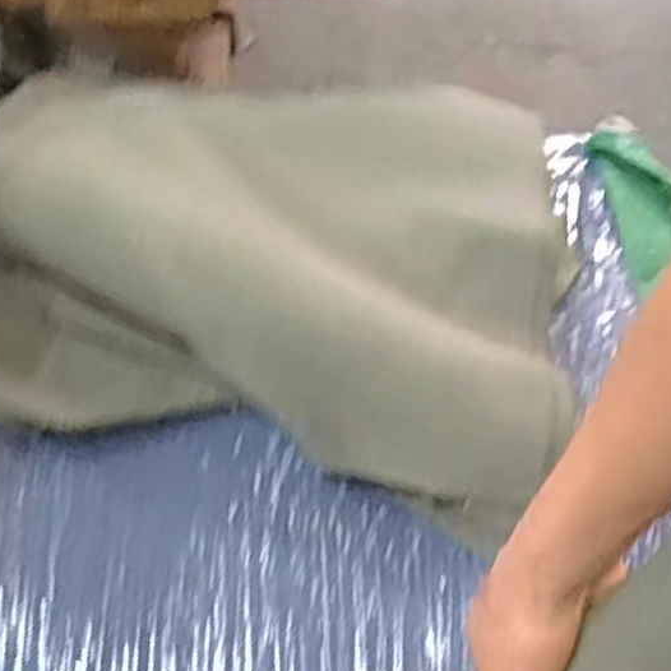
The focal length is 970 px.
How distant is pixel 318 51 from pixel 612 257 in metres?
1.354

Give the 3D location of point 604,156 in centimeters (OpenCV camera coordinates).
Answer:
(23.6, -15.7, 86.2)

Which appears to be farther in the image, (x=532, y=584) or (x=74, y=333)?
(x=74, y=333)

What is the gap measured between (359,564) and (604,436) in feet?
0.880

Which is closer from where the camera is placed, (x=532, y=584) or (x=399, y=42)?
(x=532, y=584)

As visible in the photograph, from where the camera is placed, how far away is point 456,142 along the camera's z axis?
33.50 inches

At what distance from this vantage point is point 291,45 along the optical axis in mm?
2001

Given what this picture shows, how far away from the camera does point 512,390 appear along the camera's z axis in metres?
0.647

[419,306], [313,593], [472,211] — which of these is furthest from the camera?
[472,211]

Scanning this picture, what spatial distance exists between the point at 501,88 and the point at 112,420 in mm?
1568

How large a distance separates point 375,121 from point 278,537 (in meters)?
0.382

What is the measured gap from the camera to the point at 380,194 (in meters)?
0.775

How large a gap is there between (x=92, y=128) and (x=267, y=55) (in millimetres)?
1324

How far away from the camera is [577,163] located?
2.854 feet

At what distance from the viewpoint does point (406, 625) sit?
0.616 m

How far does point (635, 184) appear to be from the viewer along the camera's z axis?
2.780ft

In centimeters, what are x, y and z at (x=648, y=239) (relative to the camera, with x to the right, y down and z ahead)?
(26.4, -8.1, 82.4)

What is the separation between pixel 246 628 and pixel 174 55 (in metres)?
0.708

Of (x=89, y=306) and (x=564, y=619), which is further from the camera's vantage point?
(x=89, y=306)

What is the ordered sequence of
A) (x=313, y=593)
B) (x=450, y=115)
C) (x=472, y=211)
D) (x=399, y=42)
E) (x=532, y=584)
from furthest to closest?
(x=399, y=42) → (x=450, y=115) → (x=472, y=211) → (x=313, y=593) → (x=532, y=584)

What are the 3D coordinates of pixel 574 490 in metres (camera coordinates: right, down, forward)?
(0.108, 0.070, 0.437)

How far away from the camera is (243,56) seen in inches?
80.87

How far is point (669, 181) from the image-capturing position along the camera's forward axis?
83.7 centimetres
